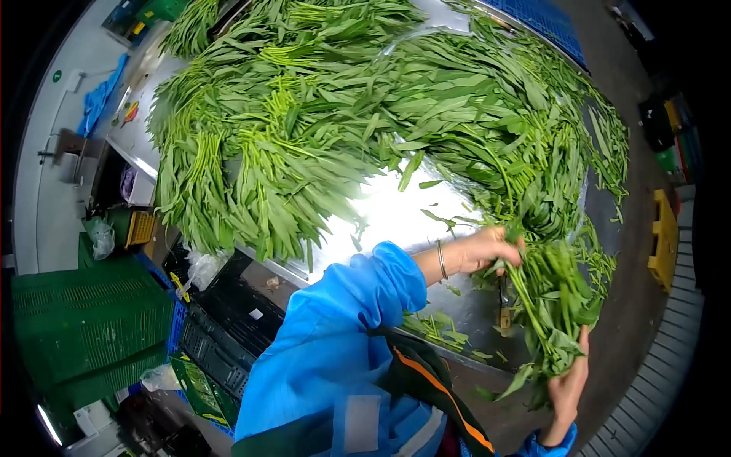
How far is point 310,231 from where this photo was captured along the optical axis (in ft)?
1.661

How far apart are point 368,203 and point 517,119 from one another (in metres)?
0.358

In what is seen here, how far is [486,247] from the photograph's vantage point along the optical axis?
296 millimetres

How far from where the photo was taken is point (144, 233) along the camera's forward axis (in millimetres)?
1668

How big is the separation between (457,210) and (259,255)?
45.4 centimetres

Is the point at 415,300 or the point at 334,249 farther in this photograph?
the point at 334,249

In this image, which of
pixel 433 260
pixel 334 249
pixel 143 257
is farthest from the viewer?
pixel 143 257

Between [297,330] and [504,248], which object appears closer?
[297,330]

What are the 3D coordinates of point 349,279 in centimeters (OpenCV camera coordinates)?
(-0.4, 5.7, 30.5)

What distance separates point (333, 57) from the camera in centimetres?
46.3

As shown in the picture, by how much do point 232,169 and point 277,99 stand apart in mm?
219

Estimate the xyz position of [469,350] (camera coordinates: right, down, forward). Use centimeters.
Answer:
(29.1, 28.7, 47.9)

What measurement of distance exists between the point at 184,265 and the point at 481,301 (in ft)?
6.231

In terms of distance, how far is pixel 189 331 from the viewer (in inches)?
39.75

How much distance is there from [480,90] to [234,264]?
1.309m

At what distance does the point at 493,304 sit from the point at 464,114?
1.417 feet

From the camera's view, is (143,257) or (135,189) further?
(143,257)

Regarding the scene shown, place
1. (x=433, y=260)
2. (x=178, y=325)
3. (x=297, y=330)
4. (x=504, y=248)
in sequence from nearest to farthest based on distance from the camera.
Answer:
(x=297, y=330) → (x=504, y=248) → (x=433, y=260) → (x=178, y=325)

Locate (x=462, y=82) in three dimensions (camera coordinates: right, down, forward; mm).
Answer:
(221, -308, 357)

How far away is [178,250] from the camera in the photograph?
1385 mm

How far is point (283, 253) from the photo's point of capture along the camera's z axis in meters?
0.529

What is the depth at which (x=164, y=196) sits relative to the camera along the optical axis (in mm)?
545

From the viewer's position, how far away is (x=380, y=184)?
19.56 inches
